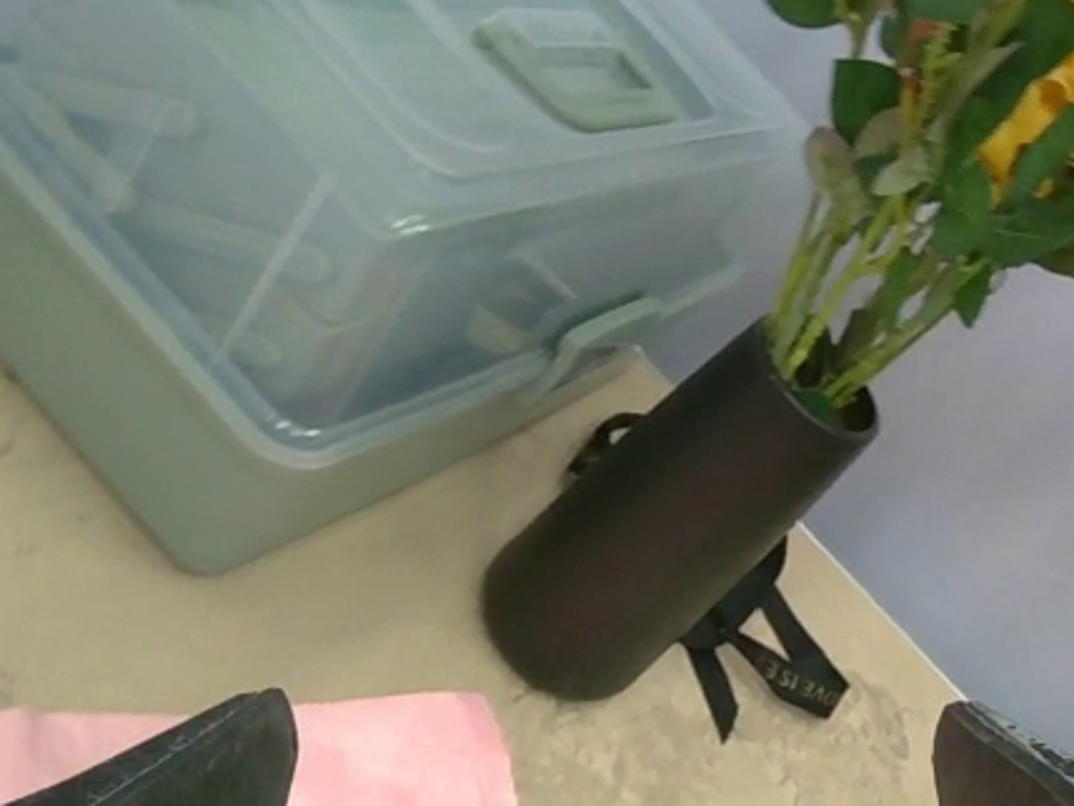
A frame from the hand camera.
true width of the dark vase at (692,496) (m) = 0.085
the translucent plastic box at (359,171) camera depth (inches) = 14.1
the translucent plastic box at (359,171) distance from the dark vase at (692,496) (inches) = 7.6
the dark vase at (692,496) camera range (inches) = 18.6
